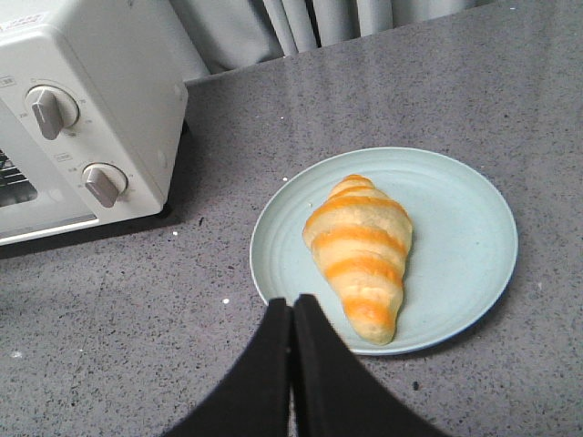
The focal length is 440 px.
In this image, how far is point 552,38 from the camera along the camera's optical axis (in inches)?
20.33

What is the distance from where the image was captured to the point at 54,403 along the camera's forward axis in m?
0.335

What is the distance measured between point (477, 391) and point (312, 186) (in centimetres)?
21.5

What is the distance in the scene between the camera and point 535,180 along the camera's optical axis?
37.9 cm

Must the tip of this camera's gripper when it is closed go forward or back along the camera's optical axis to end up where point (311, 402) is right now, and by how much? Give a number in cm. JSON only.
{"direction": "back", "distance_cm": 4.7}

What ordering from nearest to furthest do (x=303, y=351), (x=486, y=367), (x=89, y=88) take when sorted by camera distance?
(x=303, y=351) < (x=486, y=367) < (x=89, y=88)

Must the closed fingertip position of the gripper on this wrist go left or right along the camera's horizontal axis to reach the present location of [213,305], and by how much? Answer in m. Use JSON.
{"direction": "left", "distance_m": 0.067}

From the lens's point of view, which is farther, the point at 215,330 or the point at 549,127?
the point at 549,127

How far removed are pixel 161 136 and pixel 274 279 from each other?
7.56 inches

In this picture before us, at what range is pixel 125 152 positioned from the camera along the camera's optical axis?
0.369m

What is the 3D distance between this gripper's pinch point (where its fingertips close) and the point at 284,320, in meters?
0.021

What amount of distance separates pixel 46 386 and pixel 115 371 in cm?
5.7

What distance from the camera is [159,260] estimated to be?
415 mm

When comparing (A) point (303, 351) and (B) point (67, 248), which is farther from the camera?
(B) point (67, 248)

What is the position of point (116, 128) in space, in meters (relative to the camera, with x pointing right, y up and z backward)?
(-0.143, 0.064, -0.358)

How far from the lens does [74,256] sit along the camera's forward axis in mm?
445

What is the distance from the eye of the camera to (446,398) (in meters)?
0.276

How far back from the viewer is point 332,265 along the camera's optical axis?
32.2cm

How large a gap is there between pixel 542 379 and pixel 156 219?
35.6cm

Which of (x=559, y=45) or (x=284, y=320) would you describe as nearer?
(x=284, y=320)

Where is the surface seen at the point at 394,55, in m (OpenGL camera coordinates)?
(0.127, 0.195, -0.572)

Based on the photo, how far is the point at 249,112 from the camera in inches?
22.07

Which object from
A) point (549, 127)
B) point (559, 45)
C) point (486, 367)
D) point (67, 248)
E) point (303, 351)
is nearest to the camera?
point (303, 351)

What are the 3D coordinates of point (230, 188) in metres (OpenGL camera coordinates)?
(-0.068, 0.021, -0.465)

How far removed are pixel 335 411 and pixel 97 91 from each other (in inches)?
13.25

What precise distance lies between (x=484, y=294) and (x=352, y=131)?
0.241 m

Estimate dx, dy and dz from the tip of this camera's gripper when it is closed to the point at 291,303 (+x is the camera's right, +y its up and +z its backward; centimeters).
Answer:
(-0.3, -3.7, -20.4)
